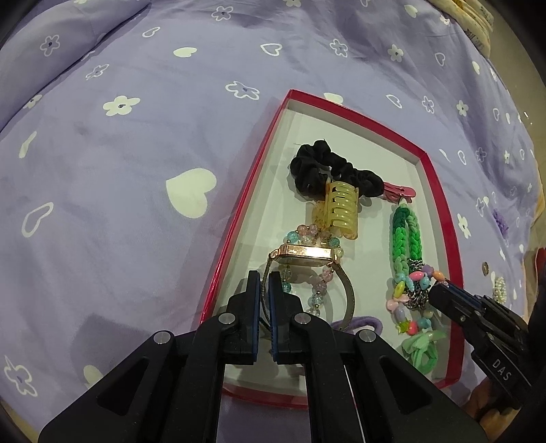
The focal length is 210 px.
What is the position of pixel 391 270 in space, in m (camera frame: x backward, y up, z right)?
(-0.150, -0.039, 0.108)

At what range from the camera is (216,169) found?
0.153 m

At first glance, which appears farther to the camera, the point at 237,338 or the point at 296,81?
the point at 296,81

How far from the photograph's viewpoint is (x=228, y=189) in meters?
0.148

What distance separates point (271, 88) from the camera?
0.226m

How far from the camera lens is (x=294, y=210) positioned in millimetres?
158

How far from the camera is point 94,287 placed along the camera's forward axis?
9.0 centimetres

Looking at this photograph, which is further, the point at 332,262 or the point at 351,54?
the point at 351,54

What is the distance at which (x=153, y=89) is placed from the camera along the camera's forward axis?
180 millimetres

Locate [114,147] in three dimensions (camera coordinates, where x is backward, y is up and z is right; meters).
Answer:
(-0.139, 0.066, -0.129)

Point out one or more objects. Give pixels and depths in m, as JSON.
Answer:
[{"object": "watch", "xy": [307, 254], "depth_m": 0.117}, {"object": "red tray", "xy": [440, 191], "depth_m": 0.184}]

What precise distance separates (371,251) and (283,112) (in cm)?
17.9

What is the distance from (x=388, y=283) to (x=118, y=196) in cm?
21.6

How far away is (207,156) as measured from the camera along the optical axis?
6.14 inches

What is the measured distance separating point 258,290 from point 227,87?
222mm

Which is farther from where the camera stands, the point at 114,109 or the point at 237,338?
the point at 114,109

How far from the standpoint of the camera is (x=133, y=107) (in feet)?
0.536

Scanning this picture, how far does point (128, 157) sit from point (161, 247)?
0.085m
